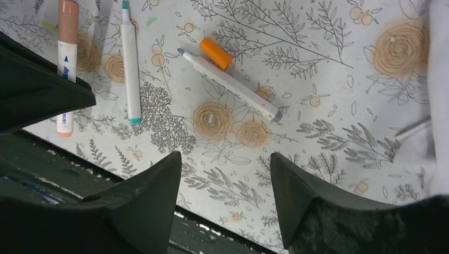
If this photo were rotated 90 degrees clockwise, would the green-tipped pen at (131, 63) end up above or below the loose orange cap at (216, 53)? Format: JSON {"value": "above"}
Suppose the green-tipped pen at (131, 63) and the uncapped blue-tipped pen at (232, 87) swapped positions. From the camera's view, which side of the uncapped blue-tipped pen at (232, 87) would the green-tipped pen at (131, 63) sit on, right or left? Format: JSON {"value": "right"}
